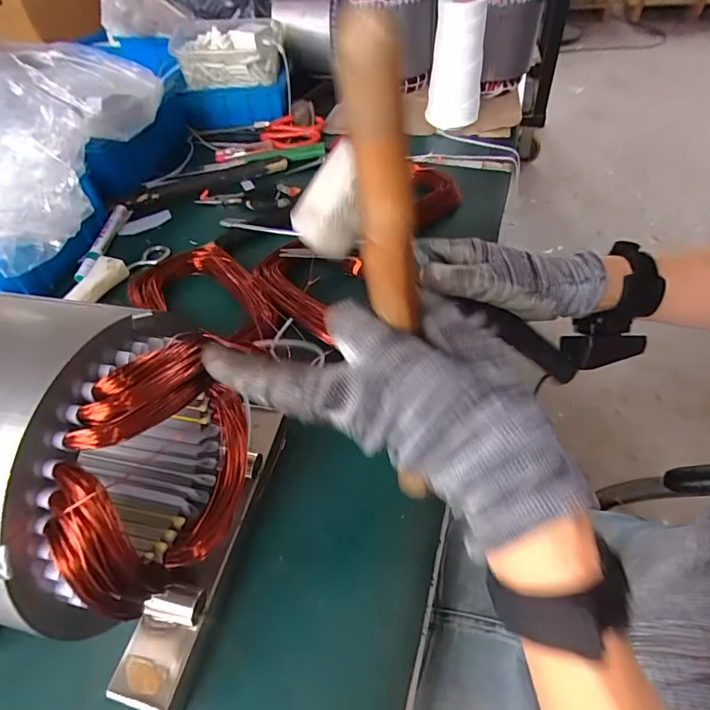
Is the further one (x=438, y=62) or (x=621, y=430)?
(x=621, y=430)

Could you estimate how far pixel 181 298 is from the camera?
0.50 metres

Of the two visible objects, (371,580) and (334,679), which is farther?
(371,580)

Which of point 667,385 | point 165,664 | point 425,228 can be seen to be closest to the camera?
point 165,664

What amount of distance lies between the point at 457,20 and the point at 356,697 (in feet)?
2.42

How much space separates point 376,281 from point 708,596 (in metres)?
0.29

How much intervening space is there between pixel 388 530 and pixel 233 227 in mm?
391

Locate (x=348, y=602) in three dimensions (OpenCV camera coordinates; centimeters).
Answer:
(-0.4, 16.2, 30.0)

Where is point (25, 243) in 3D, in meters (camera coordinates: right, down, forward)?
(-0.309, -0.105, 0.429)

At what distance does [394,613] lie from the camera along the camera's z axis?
0.29 metres

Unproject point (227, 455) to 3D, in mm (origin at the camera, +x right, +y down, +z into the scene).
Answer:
(-76, 60, 273)

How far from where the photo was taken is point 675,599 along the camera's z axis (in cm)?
30.1

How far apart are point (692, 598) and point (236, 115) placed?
77.3 centimetres

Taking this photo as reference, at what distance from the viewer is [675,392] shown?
111.9cm

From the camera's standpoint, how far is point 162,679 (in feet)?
0.83

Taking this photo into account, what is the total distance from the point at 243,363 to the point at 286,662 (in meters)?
0.19

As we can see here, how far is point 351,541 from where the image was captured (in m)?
0.32

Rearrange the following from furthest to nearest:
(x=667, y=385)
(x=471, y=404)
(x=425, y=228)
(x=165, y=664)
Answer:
(x=667, y=385), (x=425, y=228), (x=165, y=664), (x=471, y=404)

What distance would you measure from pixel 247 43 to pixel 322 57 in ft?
0.47

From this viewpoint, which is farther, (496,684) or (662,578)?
(496,684)

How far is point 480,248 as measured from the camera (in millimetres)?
351

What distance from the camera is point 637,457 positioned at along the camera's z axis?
3.847 ft

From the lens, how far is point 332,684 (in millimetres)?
271
